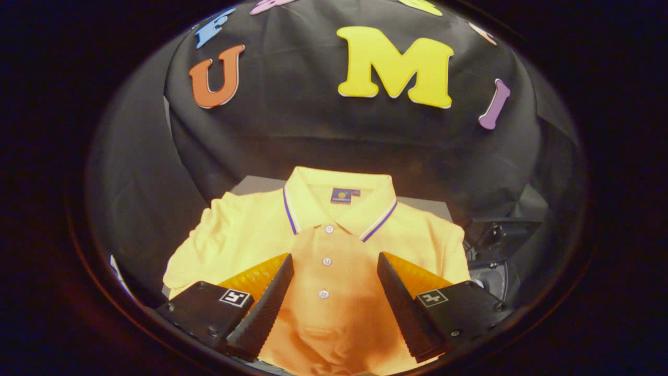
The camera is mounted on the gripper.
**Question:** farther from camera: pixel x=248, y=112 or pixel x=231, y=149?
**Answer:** Given pixel x=248, y=112 and pixel x=231, y=149, the farther one from the lens is pixel x=231, y=149.

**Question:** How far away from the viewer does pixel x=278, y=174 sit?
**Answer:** The camera sees pixel x=278, y=174 at a depth of 617 mm.

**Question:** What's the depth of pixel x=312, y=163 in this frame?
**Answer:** The z-distance from the camera to pixel x=312, y=163 is 577 mm.

